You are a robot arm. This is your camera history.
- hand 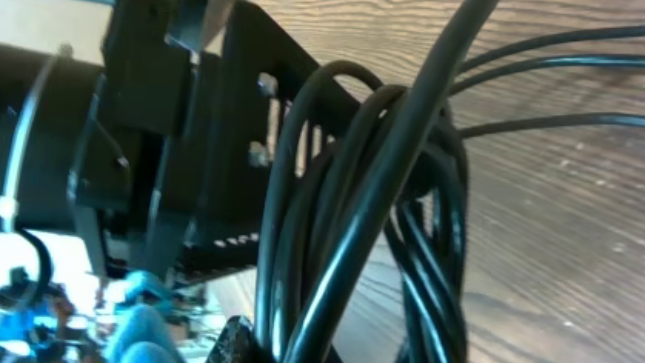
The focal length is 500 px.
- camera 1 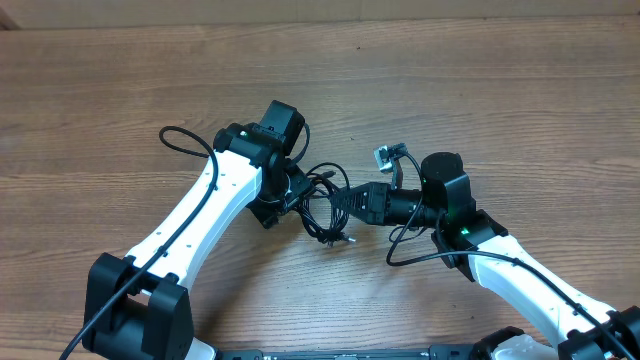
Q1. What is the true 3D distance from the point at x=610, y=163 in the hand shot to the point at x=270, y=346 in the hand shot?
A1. I get 7.9 in.

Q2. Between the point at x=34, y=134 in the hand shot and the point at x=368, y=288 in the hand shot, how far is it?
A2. They're about 11.2 in apart.

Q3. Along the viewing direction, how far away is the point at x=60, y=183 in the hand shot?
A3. Somewhere near 5.1 in.

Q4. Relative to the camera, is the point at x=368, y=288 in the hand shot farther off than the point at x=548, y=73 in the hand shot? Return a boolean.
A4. True

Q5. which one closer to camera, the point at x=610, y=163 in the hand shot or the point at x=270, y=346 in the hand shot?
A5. Looks like the point at x=270, y=346 in the hand shot.

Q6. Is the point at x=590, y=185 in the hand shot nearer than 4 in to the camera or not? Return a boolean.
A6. False

